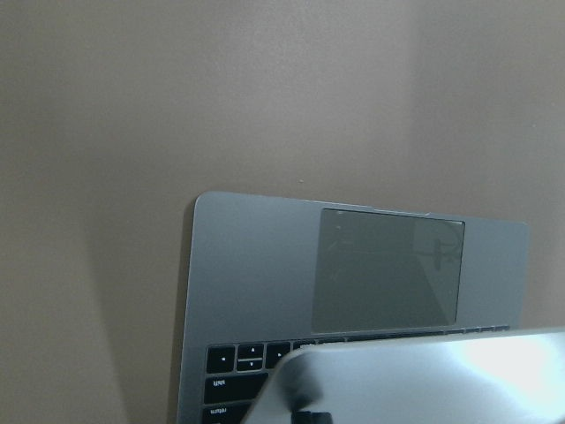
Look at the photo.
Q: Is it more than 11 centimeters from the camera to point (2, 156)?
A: yes
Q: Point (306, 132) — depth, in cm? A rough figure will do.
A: Roughly 28 centimeters.
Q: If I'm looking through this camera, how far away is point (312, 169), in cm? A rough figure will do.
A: Approximately 28 centimeters.
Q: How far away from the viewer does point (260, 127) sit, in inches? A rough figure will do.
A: It's roughly 10 inches from the lens.
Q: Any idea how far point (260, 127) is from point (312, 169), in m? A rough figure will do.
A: That's roughly 0.05 meters.
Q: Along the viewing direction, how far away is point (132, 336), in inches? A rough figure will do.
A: It's roughly 9 inches from the lens.
